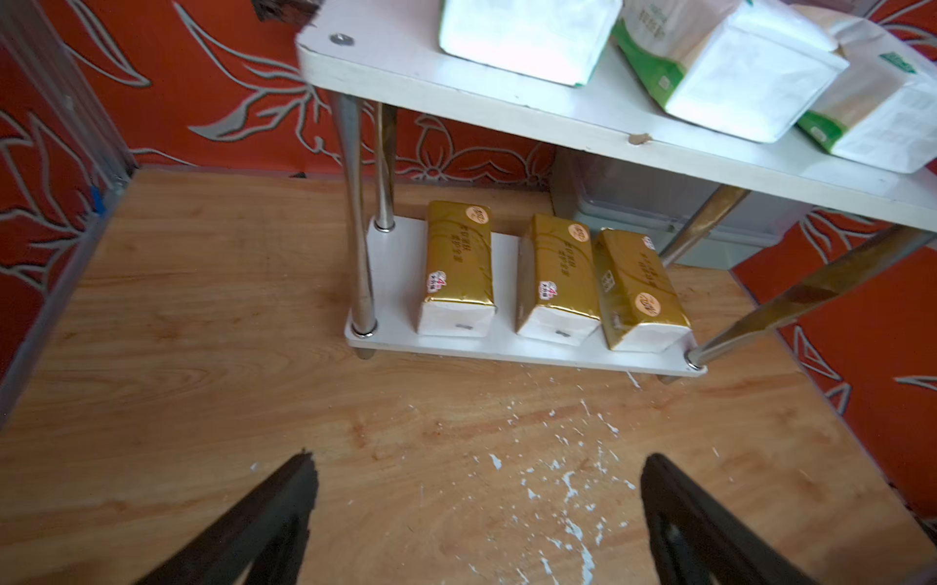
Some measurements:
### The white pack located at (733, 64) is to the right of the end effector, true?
Yes

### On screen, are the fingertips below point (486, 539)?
No

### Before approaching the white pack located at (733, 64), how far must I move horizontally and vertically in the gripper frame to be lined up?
Right 14.7 centimetres, up 10.8 centimetres

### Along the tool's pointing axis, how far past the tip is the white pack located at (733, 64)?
Approx. 15.5 centimetres

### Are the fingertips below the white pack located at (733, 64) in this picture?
Yes

